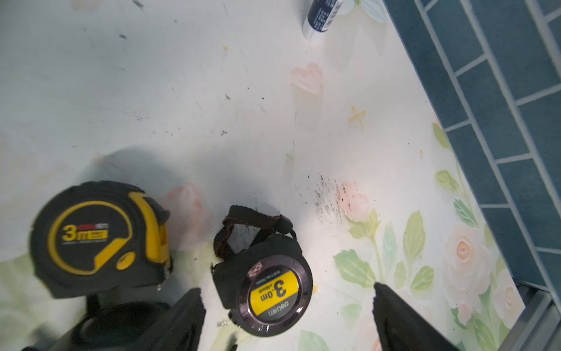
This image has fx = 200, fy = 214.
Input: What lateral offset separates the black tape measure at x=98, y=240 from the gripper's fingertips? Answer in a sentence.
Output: The left-right offset of the black tape measure at x=98, y=240 with respect to the end effector is 10.8 cm to the left.
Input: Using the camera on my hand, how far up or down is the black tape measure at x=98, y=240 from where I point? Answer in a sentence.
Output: The up/down offset of the black tape measure at x=98, y=240 from the tool axis, in the end effector's frame, is 0.9 cm up.
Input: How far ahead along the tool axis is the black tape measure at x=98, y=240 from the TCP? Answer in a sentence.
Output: In the gripper's forward direction, the gap from the tips to the black tape measure at x=98, y=240 measures 2.4 cm.
